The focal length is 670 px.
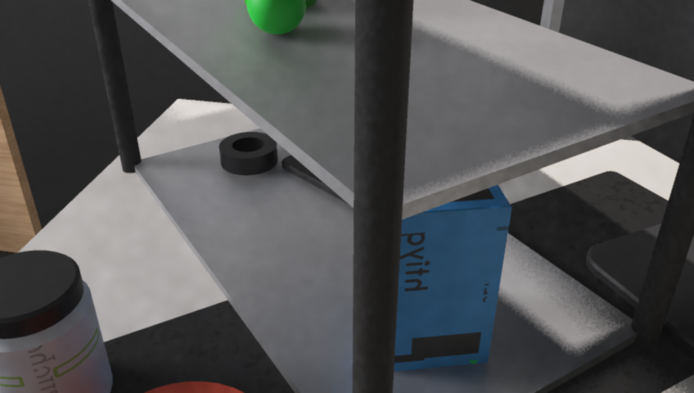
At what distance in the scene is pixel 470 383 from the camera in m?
0.43

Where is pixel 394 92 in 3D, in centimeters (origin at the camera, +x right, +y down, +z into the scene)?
(1.7, -3.7, 23.8)

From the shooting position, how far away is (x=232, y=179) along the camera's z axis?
0.65 m

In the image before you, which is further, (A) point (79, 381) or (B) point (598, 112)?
(A) point (79, 381)

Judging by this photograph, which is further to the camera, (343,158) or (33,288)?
(33,288)

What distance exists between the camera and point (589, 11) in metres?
0.59

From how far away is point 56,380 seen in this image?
385 millimetres

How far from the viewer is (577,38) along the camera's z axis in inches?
24.04

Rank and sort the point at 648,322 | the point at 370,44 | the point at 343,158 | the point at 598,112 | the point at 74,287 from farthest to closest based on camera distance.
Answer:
the point at 648,322 → the point at 74,287 → the point at 598,112 → the point at 343,158 → the point at 370,44

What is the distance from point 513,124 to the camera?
1.137 feet

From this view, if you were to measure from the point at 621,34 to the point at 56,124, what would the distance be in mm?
2572

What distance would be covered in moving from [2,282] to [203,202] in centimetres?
24.8

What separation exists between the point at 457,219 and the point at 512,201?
26.8 cm

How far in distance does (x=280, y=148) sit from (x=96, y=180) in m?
0.19

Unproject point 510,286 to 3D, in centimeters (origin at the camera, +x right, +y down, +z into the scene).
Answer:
(12.5, 6.9, 51.7)

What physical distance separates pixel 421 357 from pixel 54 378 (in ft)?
0.73

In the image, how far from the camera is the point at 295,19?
1.476 feet

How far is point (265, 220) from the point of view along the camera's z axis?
23.37 inches

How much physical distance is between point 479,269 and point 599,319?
13.8 cm

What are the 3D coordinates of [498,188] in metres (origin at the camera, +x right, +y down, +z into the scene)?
(0.090, -0.005, 0.399)

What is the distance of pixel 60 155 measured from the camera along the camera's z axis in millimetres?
2490

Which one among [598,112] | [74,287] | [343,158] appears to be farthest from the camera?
[74,287]
